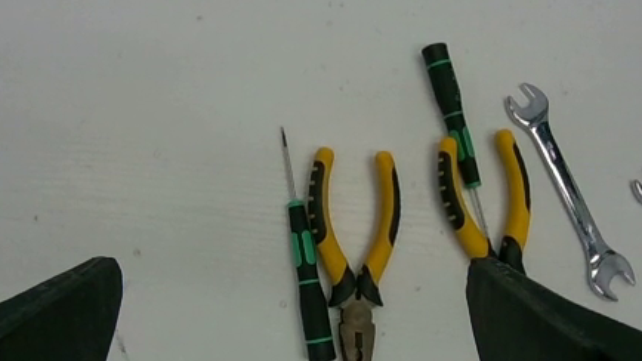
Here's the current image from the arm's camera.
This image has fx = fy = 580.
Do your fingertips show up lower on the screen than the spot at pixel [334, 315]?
No.
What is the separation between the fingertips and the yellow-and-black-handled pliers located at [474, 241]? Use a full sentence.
Measured from the fingertips, the yellow-and-black-handled pliers located at [474, 241] are 9.2 in away.
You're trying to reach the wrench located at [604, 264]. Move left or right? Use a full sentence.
To reach the wrench located at [604, 264], the hand has to go right.
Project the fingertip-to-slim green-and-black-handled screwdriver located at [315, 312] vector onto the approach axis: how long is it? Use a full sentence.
The fingertips would draw even with the slim green-and-black-handled screwdriver located at [315, 312] after a forward move of 3.2 in.
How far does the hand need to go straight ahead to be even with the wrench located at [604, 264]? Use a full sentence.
Along where the gripper points, the separation between its tips and the wrench located at [604, 264] is 5.0 in.
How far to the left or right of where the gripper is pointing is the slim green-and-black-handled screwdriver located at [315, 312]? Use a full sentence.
To be in line with the slim green-and-black-handled screwdriver located at [315, 312], the fingertips should slide 0.3 in to the right.
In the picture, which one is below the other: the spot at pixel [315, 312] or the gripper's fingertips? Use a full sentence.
In the picture, the spot at pixel [315, 312] is below the gripper's fingertips.
